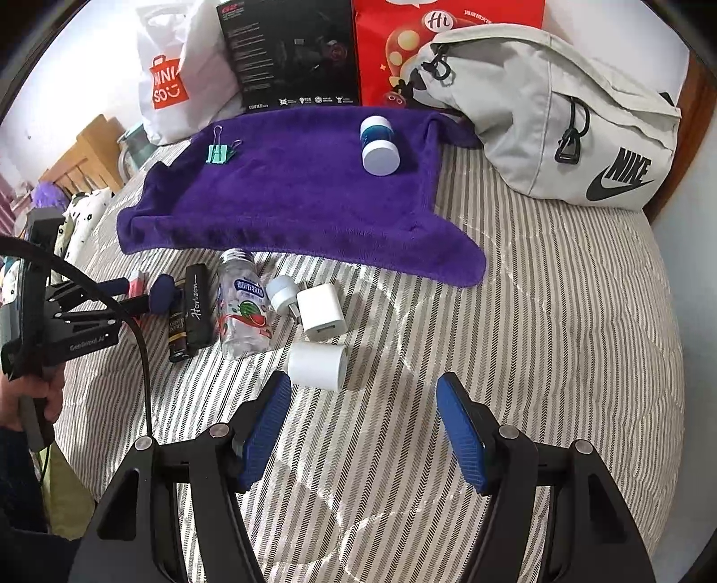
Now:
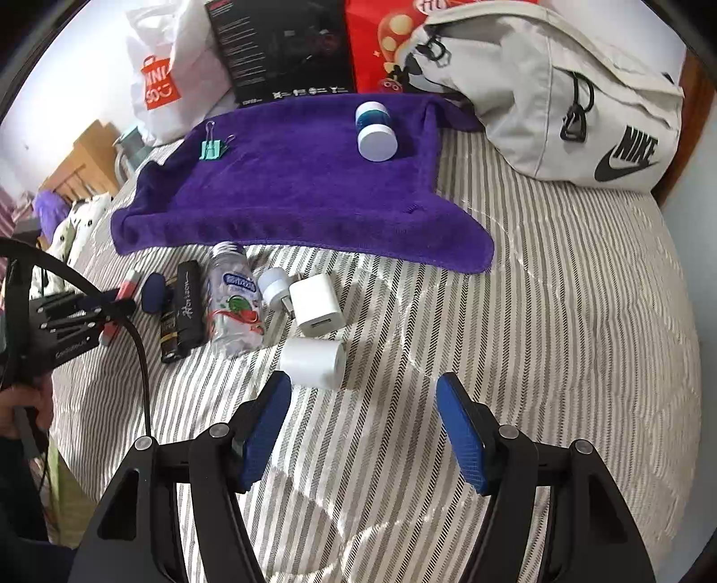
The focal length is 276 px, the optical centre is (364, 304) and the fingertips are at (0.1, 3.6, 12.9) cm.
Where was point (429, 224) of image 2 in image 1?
[428, 240]
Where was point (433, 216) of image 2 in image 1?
[431, 234]
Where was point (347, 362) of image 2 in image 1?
[348, 365]
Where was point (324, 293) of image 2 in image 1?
[329, 302]
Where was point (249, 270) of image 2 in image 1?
[257, 275]
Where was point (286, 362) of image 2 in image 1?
[291, 364]
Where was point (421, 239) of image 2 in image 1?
[419, 254]
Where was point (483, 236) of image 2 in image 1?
[477, 253]
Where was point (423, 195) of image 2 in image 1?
[423, 213]
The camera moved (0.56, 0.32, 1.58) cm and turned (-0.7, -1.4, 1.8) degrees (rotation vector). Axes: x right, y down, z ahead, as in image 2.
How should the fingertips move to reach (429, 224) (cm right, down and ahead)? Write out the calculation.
Match in image 1: (428, 240)
Lens distortion: too large to triangulate
Depth by eye: about 15.8 cm
Right of the camera: about 4.0 cm
Down from the camera: about -4.9 cm
From the fingertips = (right, down, depth) - fingertips = (4.0, -4.9, 15.8) - (0.1, 3.6, 12.9) = (3.9, -8.5, 2.9) cm
Would the fingertips close on that exact spot? no
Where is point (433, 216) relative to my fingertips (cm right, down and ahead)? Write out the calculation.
Match in image 1: (431, 234)
Lens distortion: too large to triangulate
Depth by eye: about 15.7 cm
Right of the camera: about 4.2 cm
Down from the camera: about -5.3 cm
From the fingertips = (right, down, depth) - fingertips = (4.2, -5.3, 15.7) - (0.1, 3.6, 12.9) = (4.1, -8.9, 2.8) cm
Would the fingertips close on that exact spot? no
